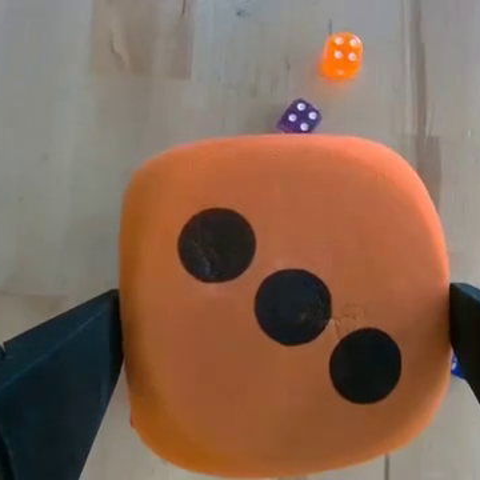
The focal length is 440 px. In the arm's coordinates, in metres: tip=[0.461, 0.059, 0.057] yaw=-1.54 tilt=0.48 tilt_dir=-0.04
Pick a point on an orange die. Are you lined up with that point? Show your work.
Orange die: at (343, 48)
Where the gripper would land: (298, 310)
Offset right in the image ~ 0.026 m
Offset up in the image ~ 0.102 m
Image right, in the arm's axes = (cos(yaw), sin(yaw)) = (cos(-1.54), sin(-1.54)) = (0.031, -1.000)
Image up, in the arm's axes = (-sin(yaw), cos(yaw)) = (1.000, 0.031)
Move = offset right * image right + offset up * image up = 0.026 * (0.031, -1.000) + 0.102 * (1.000, 0.031) = (0.103, -0.023) m
Target = tip + move = (0.461, 0.059) + (0.103, -0.023) = (0.564, 0.036) m
Distance to move = sqrt(0.103**2 + (-0.023)**2) = 0.106 m
Lined up (within 0.02 m)? 0.106 >= 0.02, so no
